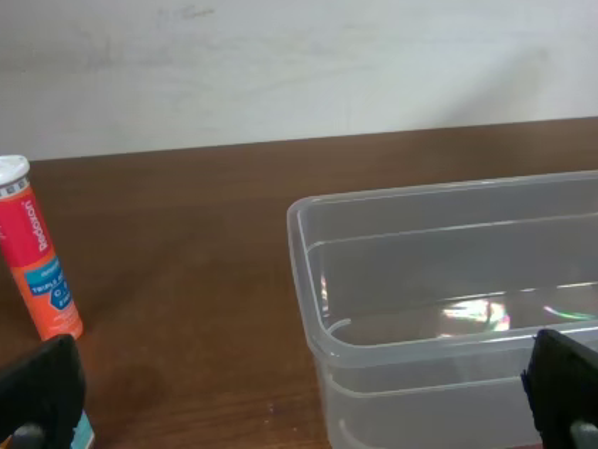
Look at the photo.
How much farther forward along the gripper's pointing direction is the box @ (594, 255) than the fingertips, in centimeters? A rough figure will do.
About 24 centimeters
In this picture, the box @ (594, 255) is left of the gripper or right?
Right
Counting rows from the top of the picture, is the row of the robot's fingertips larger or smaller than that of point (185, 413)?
Smaller
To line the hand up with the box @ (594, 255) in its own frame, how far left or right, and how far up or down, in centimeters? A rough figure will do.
Right: 23 centimeters / down: 13 centimeters
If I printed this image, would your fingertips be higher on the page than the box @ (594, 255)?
No
